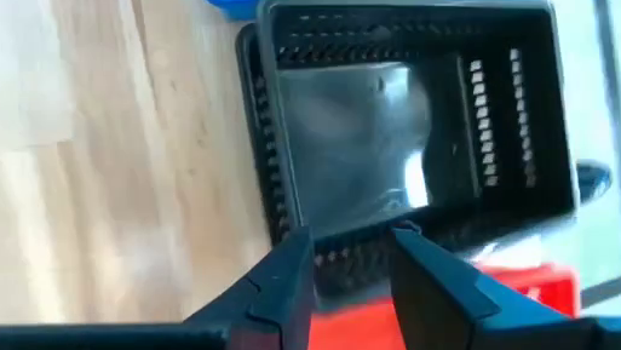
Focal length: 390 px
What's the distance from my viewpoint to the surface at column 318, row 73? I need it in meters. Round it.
~0.26 meters

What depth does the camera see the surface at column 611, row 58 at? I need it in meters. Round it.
~1.27 meters

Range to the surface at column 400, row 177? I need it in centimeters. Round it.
~27 centimeters

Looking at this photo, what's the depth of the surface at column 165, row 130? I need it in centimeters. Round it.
~25 centimeters

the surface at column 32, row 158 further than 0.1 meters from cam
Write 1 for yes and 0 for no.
1

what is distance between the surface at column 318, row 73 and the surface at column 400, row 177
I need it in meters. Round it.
~0.09 meters

